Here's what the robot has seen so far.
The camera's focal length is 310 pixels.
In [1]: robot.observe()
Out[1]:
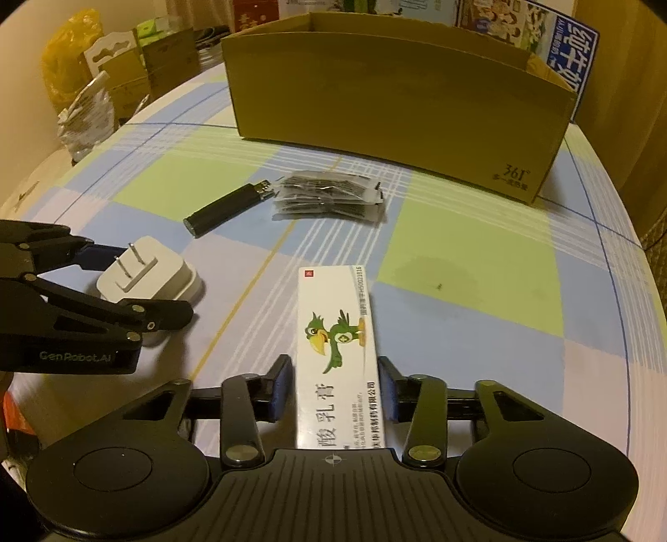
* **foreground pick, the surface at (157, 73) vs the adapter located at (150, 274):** the adapter located at (150, 274)
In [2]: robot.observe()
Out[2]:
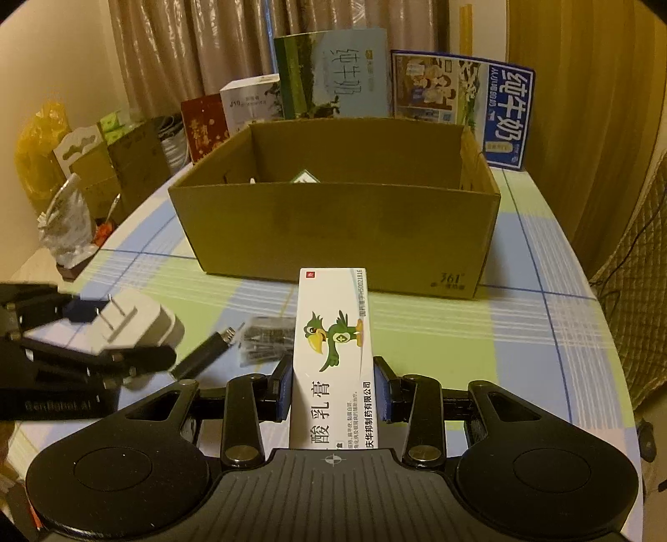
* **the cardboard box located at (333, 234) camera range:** 29.5 cm
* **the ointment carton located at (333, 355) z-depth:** 13.5 cm
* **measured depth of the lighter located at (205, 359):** 28.7 cm
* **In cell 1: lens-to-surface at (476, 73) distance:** 18.6 cm
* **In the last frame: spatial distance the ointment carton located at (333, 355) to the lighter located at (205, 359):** 20.3 cm
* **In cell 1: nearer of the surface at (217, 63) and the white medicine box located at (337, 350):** the white medicine box located at (337, 350)
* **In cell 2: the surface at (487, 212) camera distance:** 24.0 cm
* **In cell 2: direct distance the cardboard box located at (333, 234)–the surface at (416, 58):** 43.6 cm
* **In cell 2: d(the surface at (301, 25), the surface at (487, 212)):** 144.5 cm
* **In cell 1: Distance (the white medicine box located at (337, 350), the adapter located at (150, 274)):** 12.9 cm
